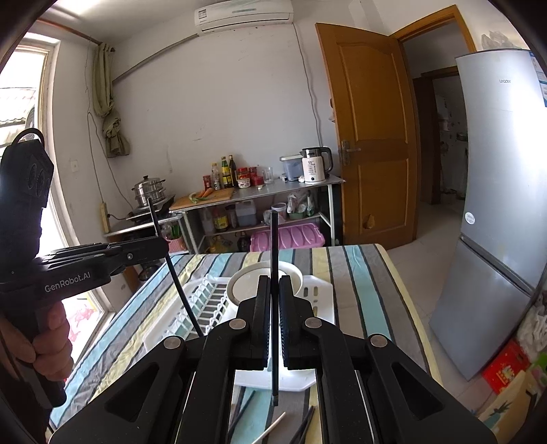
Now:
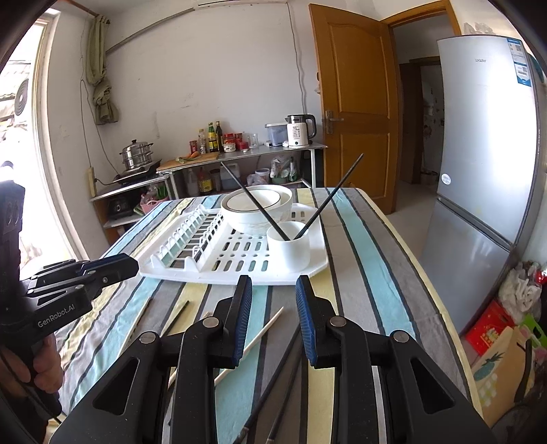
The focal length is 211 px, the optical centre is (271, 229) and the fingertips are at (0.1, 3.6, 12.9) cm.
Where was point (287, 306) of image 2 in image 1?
[289, 410]
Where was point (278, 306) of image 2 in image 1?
[280, 410]
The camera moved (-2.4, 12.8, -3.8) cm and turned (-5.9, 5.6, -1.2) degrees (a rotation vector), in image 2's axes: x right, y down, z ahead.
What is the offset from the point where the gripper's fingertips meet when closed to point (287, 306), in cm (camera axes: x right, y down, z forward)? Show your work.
Same point in image 1: (289, 410)
Lens distortion: too large to triangulate
Estimated depth ≈ 28.1 cm
Right of the camera ≈ 2.1 cm
Down from the camera ≈ 10.8 cm
From the fingertips = (right, down, depth) - fingertips = (2.1, 10.8, 28.1) - (0.1, 3.6, 12.9) = (2.0, 7.2, 15.2) cm
Is that point where the fingertips would close? no
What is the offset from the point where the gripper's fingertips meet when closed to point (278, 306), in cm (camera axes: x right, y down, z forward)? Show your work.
Same point in image 1: (280, 410)
Lens distortion: too large to triangulate
Estimated depth ≈ 28.4 cm
Right of the camera ≈ 0.9 cm
Down from the camera ≈ 10.7 cm
From the fingertips = (right, down, depth) - fingertips = (0.9, 10.7, 28.4) - (0.1, 3.6, 12.9) = (0.8, 7.1, 15.5) cm
Is that point where the fingertips would close? no
